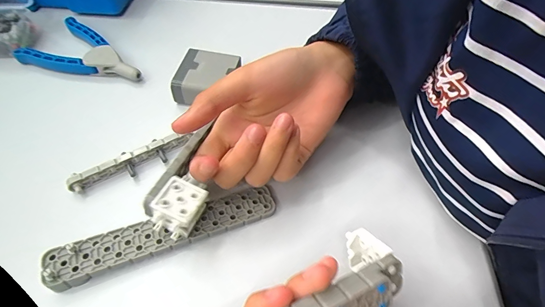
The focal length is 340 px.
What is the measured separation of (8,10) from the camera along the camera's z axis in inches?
14.48

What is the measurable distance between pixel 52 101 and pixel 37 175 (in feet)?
0.447

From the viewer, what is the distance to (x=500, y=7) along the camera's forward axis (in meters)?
0.143

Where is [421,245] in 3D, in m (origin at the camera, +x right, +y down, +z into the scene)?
(0.104, 0.064, 0.233)

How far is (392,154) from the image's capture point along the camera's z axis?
0.279 metres

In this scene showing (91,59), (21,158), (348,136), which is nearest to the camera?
(348,136)

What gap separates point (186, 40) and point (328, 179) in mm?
303

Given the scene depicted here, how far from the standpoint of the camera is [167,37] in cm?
43.2

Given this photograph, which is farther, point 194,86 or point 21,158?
point 21,158

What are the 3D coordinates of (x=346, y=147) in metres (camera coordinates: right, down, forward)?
(0.062, -0.005, 0.283)

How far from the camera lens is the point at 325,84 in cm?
24.6

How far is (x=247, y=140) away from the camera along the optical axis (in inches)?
8.41

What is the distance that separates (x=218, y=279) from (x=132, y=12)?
1.092ft

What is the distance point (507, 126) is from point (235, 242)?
0.569 feet

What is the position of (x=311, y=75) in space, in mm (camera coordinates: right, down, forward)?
(28, -55, 241)

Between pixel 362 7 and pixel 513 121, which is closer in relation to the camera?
pixel 513 121

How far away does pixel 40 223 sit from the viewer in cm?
48.9

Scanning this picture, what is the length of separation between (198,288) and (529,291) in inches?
8.30

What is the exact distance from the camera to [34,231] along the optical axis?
48.8cm

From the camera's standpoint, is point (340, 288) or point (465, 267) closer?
point (340, 288)

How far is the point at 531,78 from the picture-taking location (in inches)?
5.74

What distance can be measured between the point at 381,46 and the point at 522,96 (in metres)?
0.076

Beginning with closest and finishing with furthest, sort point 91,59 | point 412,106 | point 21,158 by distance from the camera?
1. point 412,106
2. point 91,59
3. point 21,158
